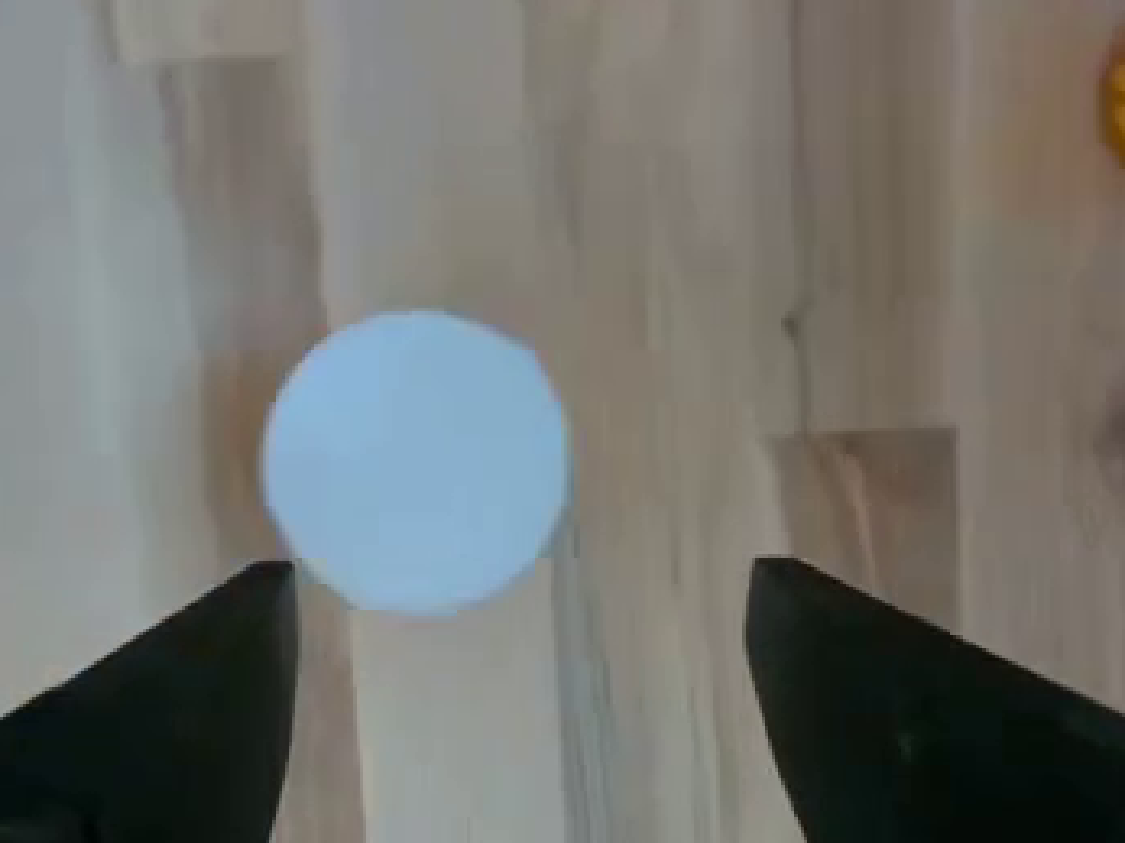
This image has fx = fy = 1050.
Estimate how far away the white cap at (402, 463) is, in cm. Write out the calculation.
True size ~ 4.4 cm
Endpoints: (264, 463), (568, 463)
Size in pixels = 568 - 264 = 304 px
Distance from the camera = focal length * true size / size in pixels = 1050 * 4.4 / 304 = 15.2 cm
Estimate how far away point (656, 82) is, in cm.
21.1
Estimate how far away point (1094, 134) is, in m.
0.21
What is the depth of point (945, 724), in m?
0.07
